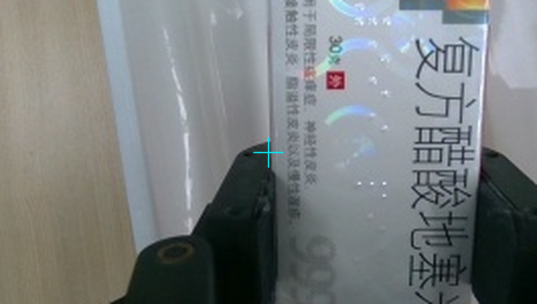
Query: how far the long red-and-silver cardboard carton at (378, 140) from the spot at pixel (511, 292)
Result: I get 3.4 cm.
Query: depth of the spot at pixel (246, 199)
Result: Its depth is about 7.7 cm.
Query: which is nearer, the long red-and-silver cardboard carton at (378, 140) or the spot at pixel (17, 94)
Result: The long red-and-silver cardboard carton at (378, 140) is nearer the lens.
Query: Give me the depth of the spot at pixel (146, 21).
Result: Maybe 27.4 cm.
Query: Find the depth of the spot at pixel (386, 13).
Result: It's about 7.6 cm away.
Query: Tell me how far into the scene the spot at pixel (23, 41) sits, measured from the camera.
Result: I'd say 27.9 cm.
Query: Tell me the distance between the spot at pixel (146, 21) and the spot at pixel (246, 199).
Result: About 22.5 cm, straight-line.
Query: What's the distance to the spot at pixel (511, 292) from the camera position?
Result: The depth is 6.8 cm.
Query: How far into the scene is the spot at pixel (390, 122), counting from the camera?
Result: Maybe 7.9 cm.
